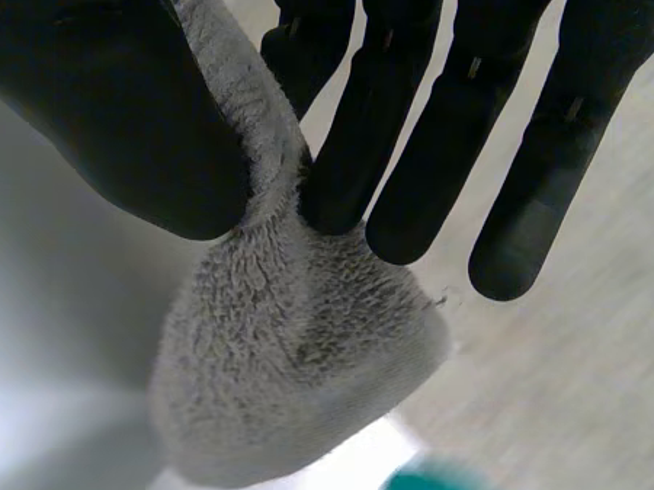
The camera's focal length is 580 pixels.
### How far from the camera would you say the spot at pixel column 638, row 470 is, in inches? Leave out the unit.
19.0

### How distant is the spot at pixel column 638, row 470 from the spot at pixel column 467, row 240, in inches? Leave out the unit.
9.8

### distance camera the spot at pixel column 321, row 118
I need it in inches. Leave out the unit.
21.6

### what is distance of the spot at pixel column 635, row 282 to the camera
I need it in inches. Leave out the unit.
18.6

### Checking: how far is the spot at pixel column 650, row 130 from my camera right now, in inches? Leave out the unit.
18.3

